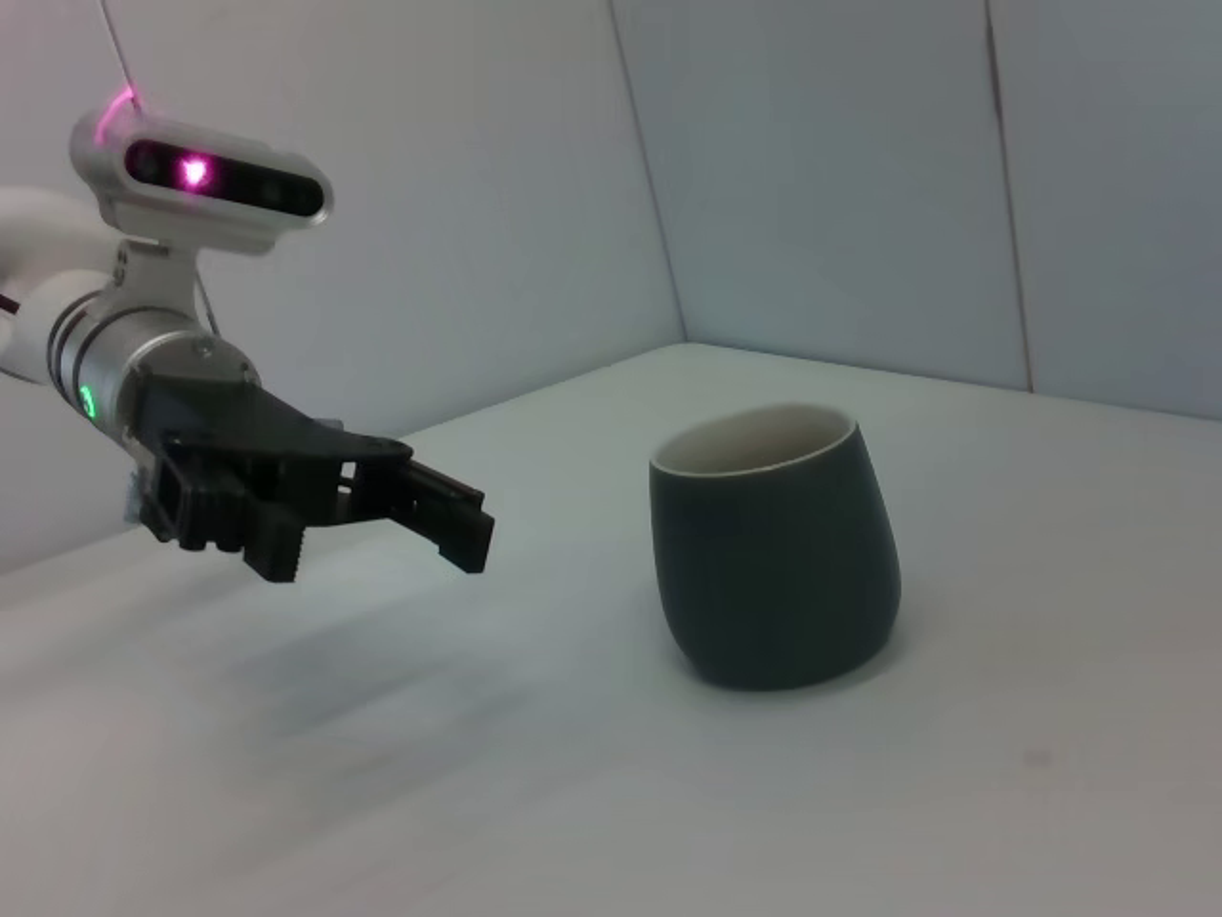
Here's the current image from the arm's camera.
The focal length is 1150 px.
**Question:** I'm about to grab the cup. How wide is it?
**Answer:** Around 0.092 m.

